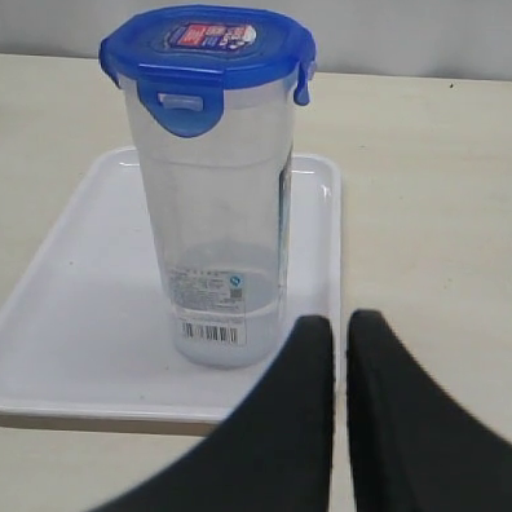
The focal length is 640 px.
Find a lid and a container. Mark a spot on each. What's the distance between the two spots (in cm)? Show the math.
Lid: pixel (184, 54), depth: about 24.0 cm
Container: pixel (213, 78), depth: about 23.1 cm
Offset in the image plane: about 1.6 cm
Depth offset = 24.0 - 23.1 = 0.9 cm
Total distance = sqrt(offset in the image plane^2 + depth offset^2) = sqrt(1.6^2 + 0.9^2) = 1.8 cm
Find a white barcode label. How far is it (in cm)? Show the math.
Pixel: (207, 332)
Edge pixels: (182, 329), (245, 335)
Span in the image = sqrt((245 - 182)^2 + (335 - 329)^2) = 63 px
True span: about 3.5 cm
Depth = focal length * true span / span in the image = 640 * 3.5 / 63 = 35.6 cm
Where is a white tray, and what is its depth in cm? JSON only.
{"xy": [78, 345], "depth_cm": 36.7}
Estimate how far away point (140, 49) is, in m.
0.24
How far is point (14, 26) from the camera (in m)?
0.68
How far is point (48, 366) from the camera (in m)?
0.35
